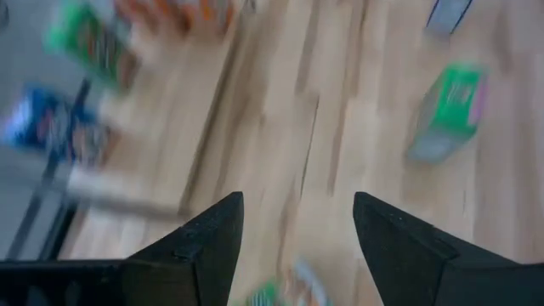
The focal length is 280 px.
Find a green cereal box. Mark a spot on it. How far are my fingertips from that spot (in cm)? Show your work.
Where the fingertips would meet: pixel (299, 203), depth ≈ 11.0 cm
Green cereal box: pixel (452, 104), depth ≈ 27.6 cm
Ahead = object depth − fingertip depth = 27.6 − 11.0 = 16.6 cm
Right of the fingertips ≈ 17.0 cm
Down from the fingertips ≈ -7.0 cm
Distance = √(ahead² + right² + down²) = √(16.6² + 17.0² + (-7.0)²) = 24.8 cm
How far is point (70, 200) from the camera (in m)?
0.429
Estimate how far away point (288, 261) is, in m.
0.371
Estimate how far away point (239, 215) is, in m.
0.095
